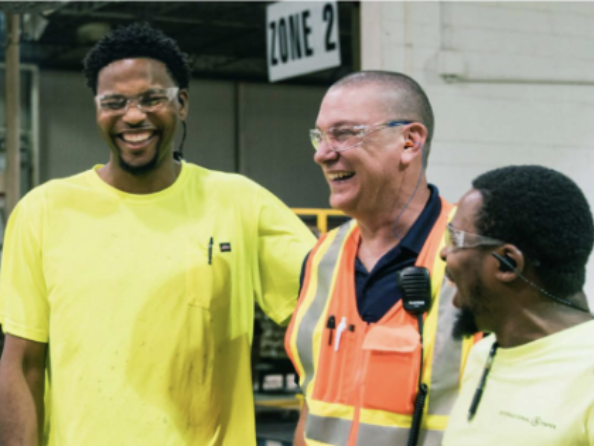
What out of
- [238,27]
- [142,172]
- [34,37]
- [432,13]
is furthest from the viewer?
[238,27]

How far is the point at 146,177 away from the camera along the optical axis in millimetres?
2205

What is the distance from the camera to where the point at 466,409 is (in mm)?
1753

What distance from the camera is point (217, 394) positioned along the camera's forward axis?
7.14 feet

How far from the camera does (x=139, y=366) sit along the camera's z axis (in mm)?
2119

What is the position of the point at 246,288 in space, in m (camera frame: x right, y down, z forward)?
(-0.10, 0.13, 2.24)

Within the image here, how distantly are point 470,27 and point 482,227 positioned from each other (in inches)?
198

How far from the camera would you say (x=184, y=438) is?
6.98 feet

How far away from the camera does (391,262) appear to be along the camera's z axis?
1928mm

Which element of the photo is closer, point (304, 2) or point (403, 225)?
point (403, 225)

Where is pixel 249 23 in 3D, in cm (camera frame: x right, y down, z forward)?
(-64, -268, 1557)

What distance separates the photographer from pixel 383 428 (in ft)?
6.02

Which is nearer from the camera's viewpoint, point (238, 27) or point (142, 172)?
point (142, 172)

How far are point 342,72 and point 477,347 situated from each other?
1279 cm

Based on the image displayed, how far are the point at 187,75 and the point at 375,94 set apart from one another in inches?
17.9

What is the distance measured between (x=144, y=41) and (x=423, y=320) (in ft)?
2.49

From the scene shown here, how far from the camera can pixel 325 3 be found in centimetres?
639

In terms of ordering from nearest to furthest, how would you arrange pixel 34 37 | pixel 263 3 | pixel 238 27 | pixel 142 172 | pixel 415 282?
pixel 415 282
pixel 142 172
pixel 34 37
pixel 263 3
pixel 238 27

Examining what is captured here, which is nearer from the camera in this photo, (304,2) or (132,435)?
(132,435)

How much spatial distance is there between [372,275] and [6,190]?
882 cm

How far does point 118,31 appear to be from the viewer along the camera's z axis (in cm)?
221

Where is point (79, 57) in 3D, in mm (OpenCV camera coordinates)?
(-3205, -2473, 16870)

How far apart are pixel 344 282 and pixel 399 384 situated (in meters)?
0.21
